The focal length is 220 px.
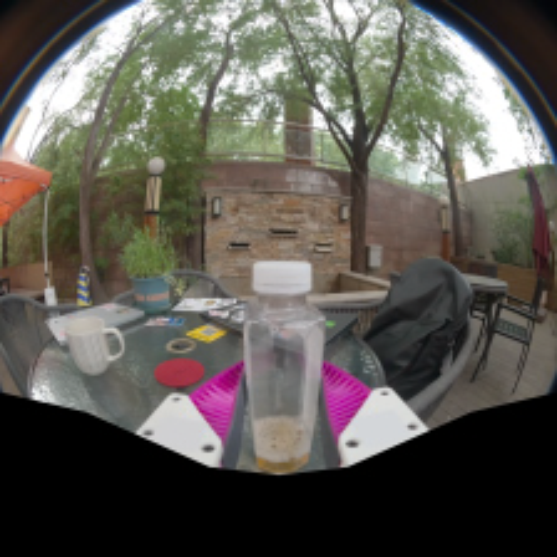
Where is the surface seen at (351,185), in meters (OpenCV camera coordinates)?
(1.311, -1.677, 3.559)

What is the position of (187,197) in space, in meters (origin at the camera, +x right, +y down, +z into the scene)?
(-1.247, -1.078, 2.617)

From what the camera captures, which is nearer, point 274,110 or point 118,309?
point 118,309

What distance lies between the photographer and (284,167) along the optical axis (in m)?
3.322

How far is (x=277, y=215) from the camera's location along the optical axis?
3.387 metres

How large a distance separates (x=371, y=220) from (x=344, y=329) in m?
3.948

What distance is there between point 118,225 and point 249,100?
9.879 feet

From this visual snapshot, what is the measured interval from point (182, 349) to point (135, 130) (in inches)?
140.82

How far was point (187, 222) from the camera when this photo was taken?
2.763 metres

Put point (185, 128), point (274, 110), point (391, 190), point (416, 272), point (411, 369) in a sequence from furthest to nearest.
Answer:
point (391, 190) → point (274, 110) → point (185, 128) → point (416, 272) → point (411, 369)

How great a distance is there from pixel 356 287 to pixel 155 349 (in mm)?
3212

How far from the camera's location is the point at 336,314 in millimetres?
564

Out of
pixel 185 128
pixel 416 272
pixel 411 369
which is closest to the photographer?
pixel 411 369

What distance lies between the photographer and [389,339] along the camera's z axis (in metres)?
0.518

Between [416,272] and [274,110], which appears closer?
[416,272]

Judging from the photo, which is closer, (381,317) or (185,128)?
(381,317)

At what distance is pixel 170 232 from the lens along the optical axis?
8.468 feet

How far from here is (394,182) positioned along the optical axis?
3858 millimetres

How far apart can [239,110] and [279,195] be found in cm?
178.6

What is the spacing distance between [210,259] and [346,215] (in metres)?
2.479

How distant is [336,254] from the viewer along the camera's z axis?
3779 millimetres

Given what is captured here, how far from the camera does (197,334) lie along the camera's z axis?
47.2 centimetres

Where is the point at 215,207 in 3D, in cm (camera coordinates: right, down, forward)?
(-98.9, -106.3, 310.1)
